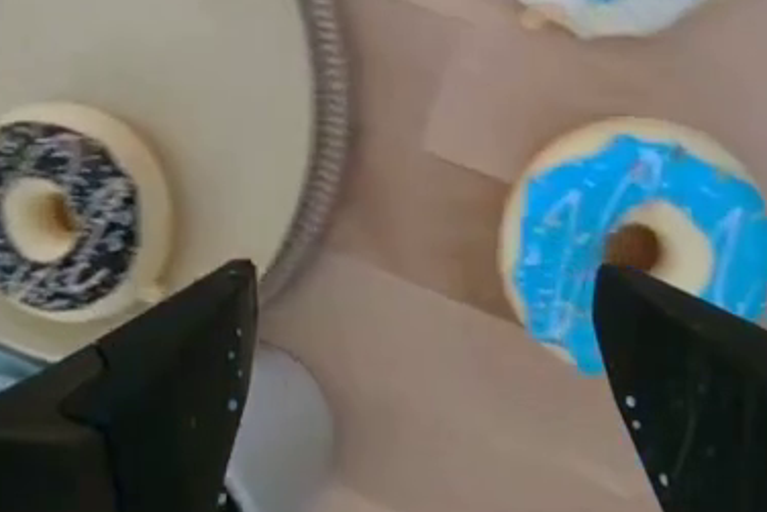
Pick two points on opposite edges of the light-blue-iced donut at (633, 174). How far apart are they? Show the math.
Physical span ≈ 7.7 cm
Edge pixels: (504, 279), (757, 193)
Span in the image = √((757 - 504)² + (279 - 193)²) = 267 px
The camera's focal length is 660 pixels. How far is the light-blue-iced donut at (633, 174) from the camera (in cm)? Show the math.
Distance = focal length × physical span / span in the image = 660 × 7.7 / 267 = 19.0 cm
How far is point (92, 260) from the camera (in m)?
0.234
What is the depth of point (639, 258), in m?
0.210
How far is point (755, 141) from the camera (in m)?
0.210
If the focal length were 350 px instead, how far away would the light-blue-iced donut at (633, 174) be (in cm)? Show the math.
Distance = focal length × physical span / span in the image = 350 × 7.7 / 267 = 10.1 cm
